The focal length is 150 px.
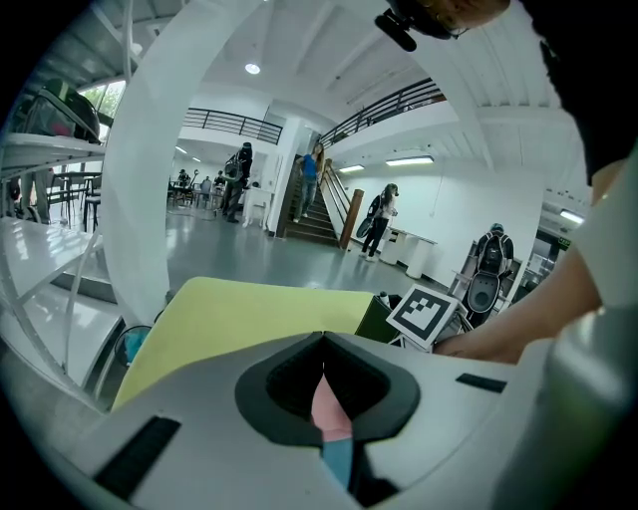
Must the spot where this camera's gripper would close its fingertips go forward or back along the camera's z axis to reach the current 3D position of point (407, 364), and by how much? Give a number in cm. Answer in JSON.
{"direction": "back", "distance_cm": 5.2}

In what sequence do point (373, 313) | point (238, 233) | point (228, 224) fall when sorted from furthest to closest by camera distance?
point (228, 224), point (238, 233), point (373, 313)

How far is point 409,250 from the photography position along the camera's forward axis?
2.948 metres

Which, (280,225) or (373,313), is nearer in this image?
(373,313)

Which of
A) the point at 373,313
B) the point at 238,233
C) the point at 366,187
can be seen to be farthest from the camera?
the point at 366,187

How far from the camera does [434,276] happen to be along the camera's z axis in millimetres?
2531

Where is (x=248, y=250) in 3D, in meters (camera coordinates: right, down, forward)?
(-0.878, -0.088, 1.721)

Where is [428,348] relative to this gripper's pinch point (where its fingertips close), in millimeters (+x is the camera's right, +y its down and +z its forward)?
(98, 37, 10)

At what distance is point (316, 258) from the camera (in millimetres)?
2123

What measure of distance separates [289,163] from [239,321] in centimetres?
255.7

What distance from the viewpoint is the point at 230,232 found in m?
2.112

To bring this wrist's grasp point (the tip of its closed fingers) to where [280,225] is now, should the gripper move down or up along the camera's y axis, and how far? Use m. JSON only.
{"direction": "up", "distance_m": 0.592}

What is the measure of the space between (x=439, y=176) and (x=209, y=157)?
690.7 cm

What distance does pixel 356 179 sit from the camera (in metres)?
4.527

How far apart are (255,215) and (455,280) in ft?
12.728

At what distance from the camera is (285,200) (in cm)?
236.7

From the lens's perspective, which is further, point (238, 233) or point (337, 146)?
point (337, 146)

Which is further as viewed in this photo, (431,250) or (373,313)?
(431,250)

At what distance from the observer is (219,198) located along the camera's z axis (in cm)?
356.1

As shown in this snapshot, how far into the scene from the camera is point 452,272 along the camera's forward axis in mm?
2254

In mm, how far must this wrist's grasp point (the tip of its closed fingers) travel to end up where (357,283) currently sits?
1721

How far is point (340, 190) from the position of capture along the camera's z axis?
11.983 ft

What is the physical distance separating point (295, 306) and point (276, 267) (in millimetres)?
1239

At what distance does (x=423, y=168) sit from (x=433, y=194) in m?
0.709

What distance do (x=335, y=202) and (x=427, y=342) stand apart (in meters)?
3.706

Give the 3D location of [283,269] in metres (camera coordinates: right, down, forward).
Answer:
(-0.393, 0.121, 1.539)

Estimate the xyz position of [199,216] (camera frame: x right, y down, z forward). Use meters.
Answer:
(-2.391, -0.813, 2.458)
